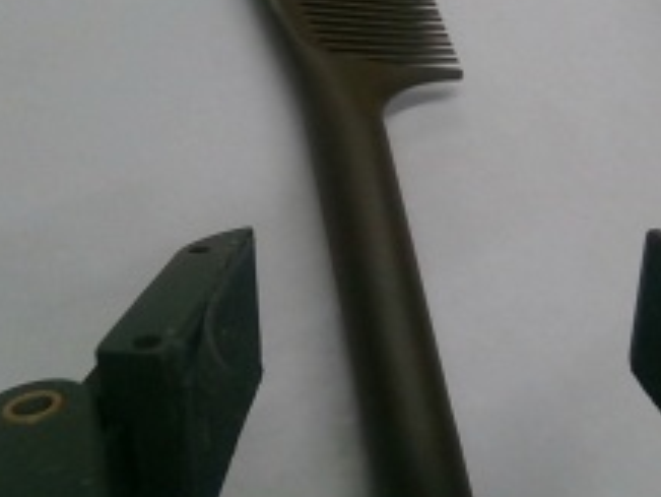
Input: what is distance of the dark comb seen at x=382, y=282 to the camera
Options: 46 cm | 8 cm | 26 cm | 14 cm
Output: 14 cm
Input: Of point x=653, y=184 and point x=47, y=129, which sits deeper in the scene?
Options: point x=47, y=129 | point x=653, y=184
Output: point x=653, y=184
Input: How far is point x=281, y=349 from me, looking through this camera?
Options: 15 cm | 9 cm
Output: 15 cm
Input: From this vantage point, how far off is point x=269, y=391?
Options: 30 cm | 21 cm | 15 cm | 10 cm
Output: 15 cm
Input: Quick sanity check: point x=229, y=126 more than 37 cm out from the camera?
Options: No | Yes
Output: No
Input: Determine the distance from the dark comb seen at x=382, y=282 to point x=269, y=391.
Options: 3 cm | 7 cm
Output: 3 cm
